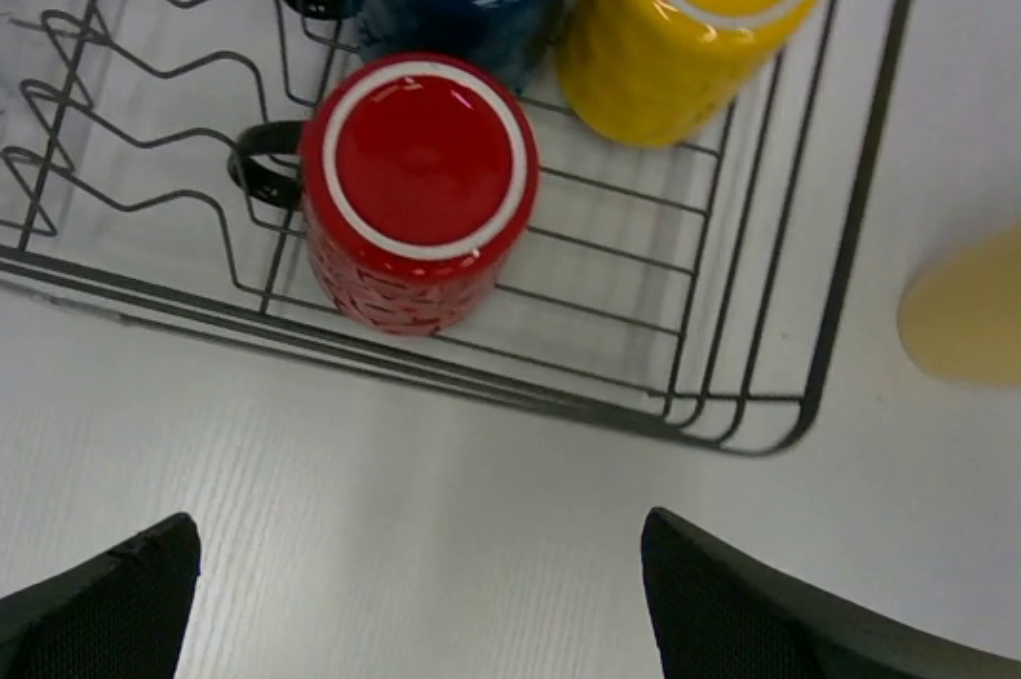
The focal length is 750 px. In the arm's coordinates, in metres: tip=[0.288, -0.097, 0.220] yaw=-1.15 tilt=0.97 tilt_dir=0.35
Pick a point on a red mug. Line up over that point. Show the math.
Red mug: at (416, 187)
Going straight down, the gripper lands at: (373, 509)
Offset right in the picture ≈ 0.010 m
Offset up in the picture ≈ 0.111 m
Picture right, in the arm's axes = (cos(yaw), sin(yaw)) = (cos(-1.15), sin(-1.15)) = (0.408, -0.913)
Picture up, in the arm's axes = (-sin(yaw), cos(yaw)) = (0.913, 0.408)
Move = offset right × picture right + offset up × picture up = 0.010 × (0.408, -0.913) + 0.111 × (0.913, 0.408) = (0.105, 0.036) m
New position = tip + move = (0.288, -0.097) + (0.105, 0.036) = (0.393, -0.061) m
Length of the move = √(0.105² + 0.036²) = 0.111 m
Lined up already (within 0.02 m)? 0.111 ≥ 0.02, so no
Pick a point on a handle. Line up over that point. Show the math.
Handle: at (271, 187)
Going straight down, the gripper lands at: (373, 509)
Offset right in the picture ≈ -0.046 m
Offset up in the picture ≈ 0.140 m
Picture right, in the arm's axes = (cos(yaw), sin(yaw)) = (cos(-1.15), sin(-1.15)) = (0.408, -0.913)
Picture up, in the arm's axes = (-sin(yaw), cos(yaw)) = (0.913, 0.408)
Move = offset right × picture right + offset up × picture up = -0.046 × (0.408, -0.913) + 0.140 × (0.913, 0.408) = (0.109, 0.099) m
New position = tip + move = (0.288, -0.097) + (0.109, 0.099) = (0.397, 0.002) m
Length of the move = √(0.109² + 0.099²) = 0.147 m
Lined up already (within 0.02 m)? 0.147 ≥ 0.02, so no
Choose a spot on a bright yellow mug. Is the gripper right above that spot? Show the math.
Bright yellow mug: at (659, 50)
Going straight down, the gripper lands at: (373, 509)
Offset right in the picture ≈ 0.103 m
Offset up in the picture ≈ 0.173 m
Picture right, in the arm's axes = (cos(yaw), sin(yaw)) = (cos(-1.15), sin(-1.15)) = (0.408, -0.913)
Picture up, in the arm's axes = (-sin(yaw), cos(yaw)) = (0.913, 0.408)
Move = offset right × picture right + offset up × picture up = 0.103 × (0.408, -0.913) + 0.173 × (0.913, 0.408) = (0.200, -0.023) m
New position = tip + move = (0.288, -0.097) + (0.200, -0.023) = (0.488, -0.120) m
Length of the move = √(0.200² + (-0.023)²) = 0.201 m
Lined up (within 0.02 m)? 0.201 ≥ 0.02, so no
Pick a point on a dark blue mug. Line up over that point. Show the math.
Dark blue mug: at (493, 21)
Going straight down, the gripper lands at: (373, 509)
Offset right in the picture ≈ 0.038 m
Offset up in the picture ≈ 0.179 m
Picture right, in the arm's axes = (cos(yaw), sin(yaw)) = (cos(-1.15), sin(-1.15)) = (0.408, -0.913)
Picture up, in the arm's axes = (-sin(yaw), cos(yaw)) = (0.913, 0.408)
Move = offset right × picture right + offset up × picture up = 0.038 × (0.408, -0.913) + 0.179 × (0.913, 0.408) = (0.179, 0.038) m
New position = tip + move = (0.288, -0.097) + (0.179, 0.038) = (0.467, -0.059) m
Length of the move = √(0.179² + 0.038²) = 0.183 m
Lined up already (within 0.02 m)? 0.183 ≥ 0.02, so no
